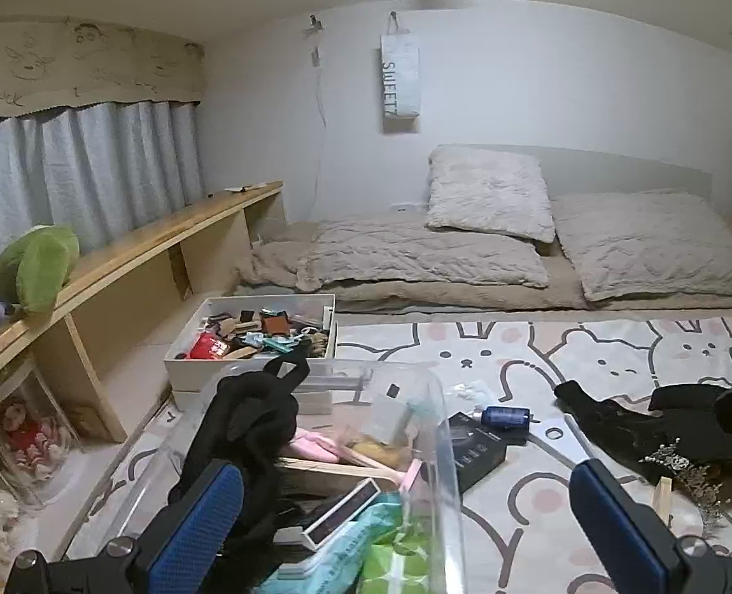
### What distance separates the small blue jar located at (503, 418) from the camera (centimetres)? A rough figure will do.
55 cm

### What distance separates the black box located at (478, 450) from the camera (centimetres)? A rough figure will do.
49 cm

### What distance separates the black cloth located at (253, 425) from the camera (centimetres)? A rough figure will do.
35 cm

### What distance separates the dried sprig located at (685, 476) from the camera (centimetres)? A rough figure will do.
38 cm

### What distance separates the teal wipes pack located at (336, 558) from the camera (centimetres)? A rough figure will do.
24 cm

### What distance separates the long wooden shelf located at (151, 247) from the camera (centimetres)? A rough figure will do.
69 cm

